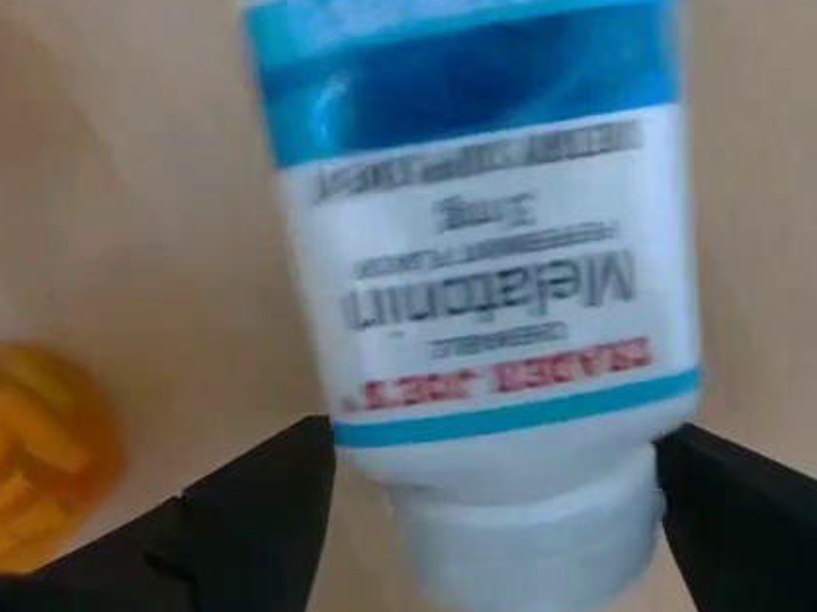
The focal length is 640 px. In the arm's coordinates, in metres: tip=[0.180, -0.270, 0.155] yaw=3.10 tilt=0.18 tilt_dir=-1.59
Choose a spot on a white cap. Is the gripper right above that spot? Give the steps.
White cap: pixel (536, 560)
Going straight down, the gripper lands at: (499, 438)
Error right in the image: about 0.002 m
Error up in the image: about -0.009 m
Image right, in the arm's axes = (cos(yaw), sin(yaw)) = (cos(3.10), sin(3.10)) = (-0.999, 0.042)
Image up, in the arm's axes = (-sin(yaw), cos(yaw)) = (-0.042, -0.999)
Move = error right * image right + error up * image up = 0.002 * (-0.999, 0.042) + (-0.009) * (-0.042, -0.999) = (-0.002, 0.009) m
Goal = tip + move = (0.180, -0.270) + (-0.002, 0.009) = (0.178, -0.261) m
Length of the move = sqrt((-0.002)^2 + 0.009^2) = 0.009 m
Lined up (within 0.02 m)? 0.009 < 0.02, so yes
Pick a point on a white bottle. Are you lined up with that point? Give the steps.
White bottle: pixel (472, 110)
Going straight down, the gripper lands at: (499, 438)
Error right in the image: about -0.007 m
Error up in the image: about 0.049 m
Image right, in the arm's axes = (cos(yaw), sin(yaw)) = (cos(3.10), sin(3.10)) = (-0.999, 0.042)
Image up, in the arm's axes = (-sin(yaw), cos(yaw)) = (-0.042, -0.999)
Move = error right * image right + error up * image up = -0.007 * (-0.999, 0.042) + 0.049 * (-0.042, -0.999) = (0.005, -0.049) m
Goal = tip + move = (0.180, -0.270) + (0.005, -0.049) = (0.185, -0.319) m
Length of the move = sqrt(0.005^2 + (-0.049)^2) = 0.049 m
Lined up (within 0.02 m)? 0.049 >= 0.02, so no
